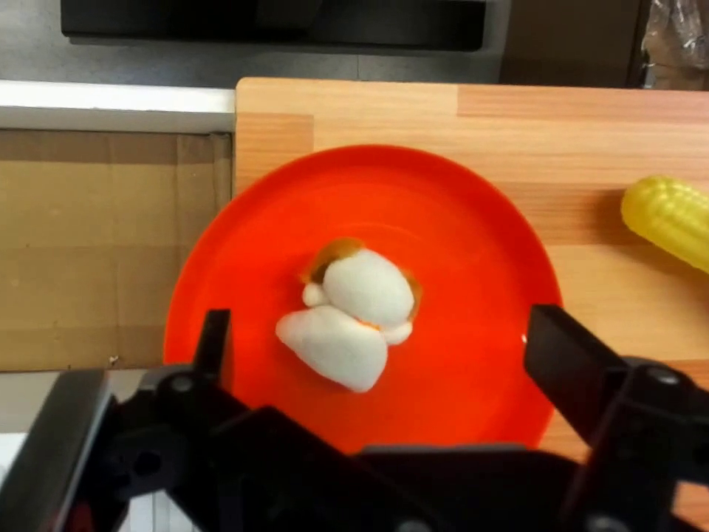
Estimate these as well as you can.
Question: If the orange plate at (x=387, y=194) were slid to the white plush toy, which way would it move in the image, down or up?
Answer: down

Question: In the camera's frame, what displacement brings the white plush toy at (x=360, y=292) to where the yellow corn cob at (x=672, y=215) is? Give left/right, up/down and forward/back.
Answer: right by 14.9 centimeters; up by 3.6 centimeters; forward by 1.7 centimeters

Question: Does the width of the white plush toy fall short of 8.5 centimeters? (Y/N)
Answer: Y

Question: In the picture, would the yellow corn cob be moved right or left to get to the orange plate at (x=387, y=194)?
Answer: left

